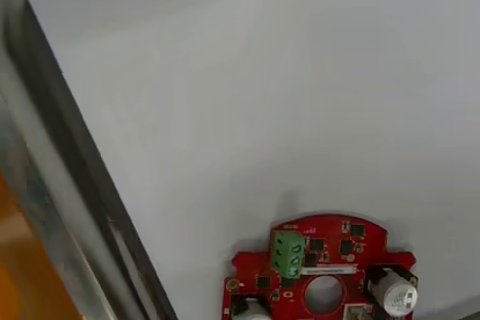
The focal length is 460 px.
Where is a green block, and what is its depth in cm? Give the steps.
Pixel: (288, 252)
Opposite edges: (288, 231), (288, 277)
Span in the image = 277 - 231 = 46 px
Physical span ≈ 1.9 cm
Distance = focal length · physical span / span in the image = 460 · 1.9 / 46 = 19.0 cm
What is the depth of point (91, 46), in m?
0.167
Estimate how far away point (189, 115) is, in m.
0.179
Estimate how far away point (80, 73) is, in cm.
16.8
